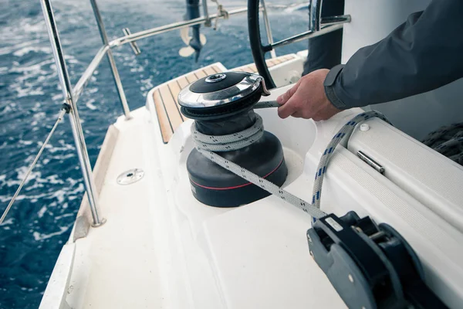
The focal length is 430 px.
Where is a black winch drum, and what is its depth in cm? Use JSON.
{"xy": [229, 118], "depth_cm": 71.9}
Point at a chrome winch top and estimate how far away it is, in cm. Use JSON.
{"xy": [221, 89], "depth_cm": 69.2}
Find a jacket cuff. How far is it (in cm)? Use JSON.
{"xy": [331, 86], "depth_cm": 70.2}
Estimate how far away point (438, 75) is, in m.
0.583
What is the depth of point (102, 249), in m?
0.919
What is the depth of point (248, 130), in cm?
73.6
